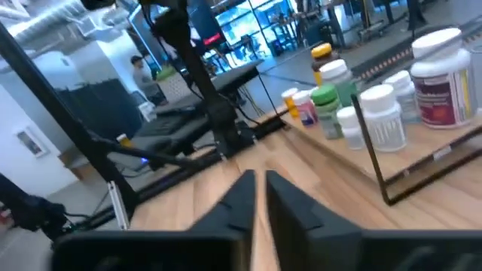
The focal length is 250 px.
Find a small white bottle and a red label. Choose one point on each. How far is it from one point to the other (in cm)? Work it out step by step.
Small white bottle: pixel (347, 117), depth ≈ 39.2 cm
Red label: pixel (434, 91), depth ≈ 33.4 cm
Offset in the image plane ≈ 10.0 cm
Depth offset = 39.2 - 33.4 = 5.8 cm
Distance = √(offset in the image plane² + depth offset²) = √(10.0² + 5.8²) = 11.6 cm
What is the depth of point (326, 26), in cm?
448.3
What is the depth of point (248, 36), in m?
4.741
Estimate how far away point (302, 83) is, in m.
3.705
